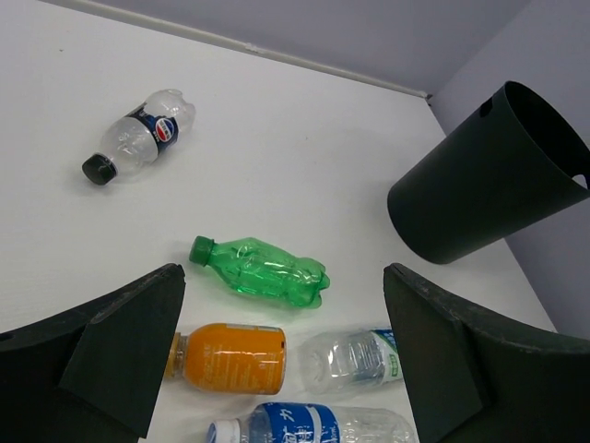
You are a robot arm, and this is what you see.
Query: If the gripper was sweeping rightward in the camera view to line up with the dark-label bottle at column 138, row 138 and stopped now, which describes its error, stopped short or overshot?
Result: overshot
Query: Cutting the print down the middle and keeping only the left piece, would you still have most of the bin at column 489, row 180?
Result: no
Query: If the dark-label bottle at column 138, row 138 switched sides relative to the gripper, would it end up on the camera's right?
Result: yes
